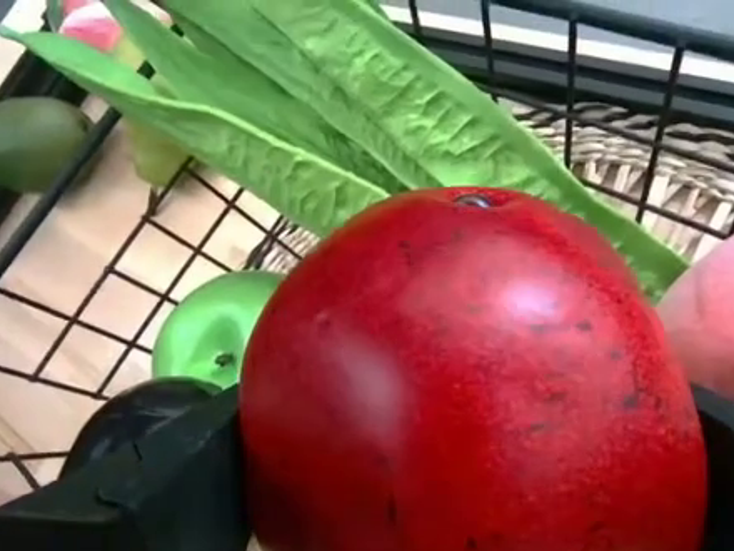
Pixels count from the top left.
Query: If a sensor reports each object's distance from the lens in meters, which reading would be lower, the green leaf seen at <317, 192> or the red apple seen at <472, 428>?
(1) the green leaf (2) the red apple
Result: 2
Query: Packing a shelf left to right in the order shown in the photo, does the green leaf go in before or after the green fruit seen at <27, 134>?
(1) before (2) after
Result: 2
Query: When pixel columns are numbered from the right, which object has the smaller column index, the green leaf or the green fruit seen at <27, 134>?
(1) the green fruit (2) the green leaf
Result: 2
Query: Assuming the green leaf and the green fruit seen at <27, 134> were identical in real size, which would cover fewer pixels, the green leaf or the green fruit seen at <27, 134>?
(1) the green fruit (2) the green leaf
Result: 1
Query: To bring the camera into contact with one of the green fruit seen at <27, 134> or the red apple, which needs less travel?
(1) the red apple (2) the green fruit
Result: 1
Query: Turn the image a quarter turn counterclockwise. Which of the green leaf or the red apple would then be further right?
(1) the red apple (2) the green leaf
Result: 1
